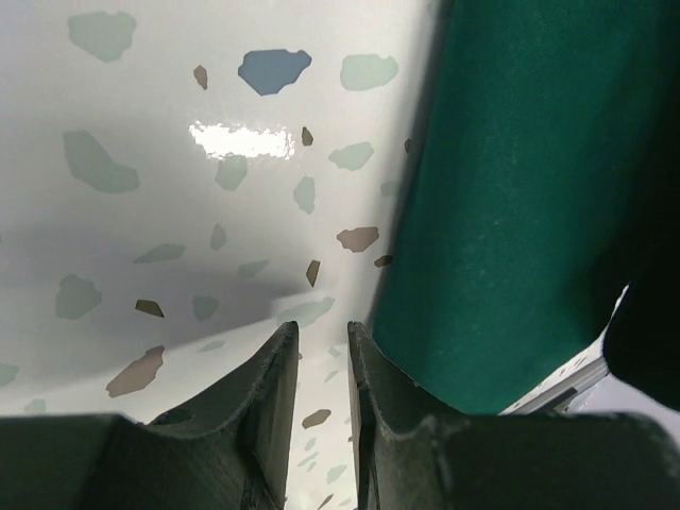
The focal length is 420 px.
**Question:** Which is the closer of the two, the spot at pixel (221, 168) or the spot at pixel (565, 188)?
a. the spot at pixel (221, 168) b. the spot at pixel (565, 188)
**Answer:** a

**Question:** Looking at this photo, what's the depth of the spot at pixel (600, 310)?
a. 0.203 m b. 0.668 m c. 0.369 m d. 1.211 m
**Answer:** a

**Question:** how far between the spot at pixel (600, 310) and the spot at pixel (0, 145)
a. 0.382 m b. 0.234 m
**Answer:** b

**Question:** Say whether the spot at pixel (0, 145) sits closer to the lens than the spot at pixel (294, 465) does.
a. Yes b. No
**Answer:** a

